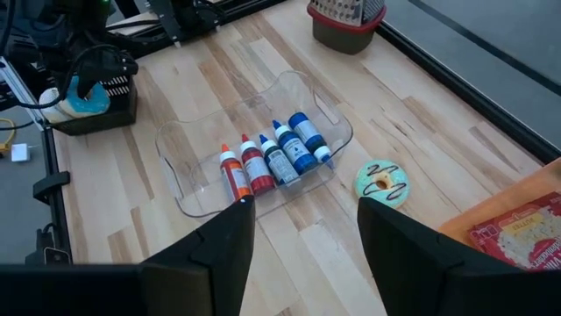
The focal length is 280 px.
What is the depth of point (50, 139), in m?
0.564
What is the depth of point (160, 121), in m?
0.570
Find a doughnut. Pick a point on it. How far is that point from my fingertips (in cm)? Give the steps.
Where the fingertips would meet: pixel (309, 207), depth ≈ 10.9 cm
Doughnut: pixel (382, 184), depth ≈ 44.1 cm
Forward = object depth − fingertip depth = 44.1 − 10.9 = 33.2 cm
Right of the fingertips ≈ 14.7 cm
Down from the fingertips ≈ 2.1 cm
Distance = √(forward² + right² + down²) = √(33.2² + 14.7² + 2.1²) = 36.4 cm
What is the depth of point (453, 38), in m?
2.167
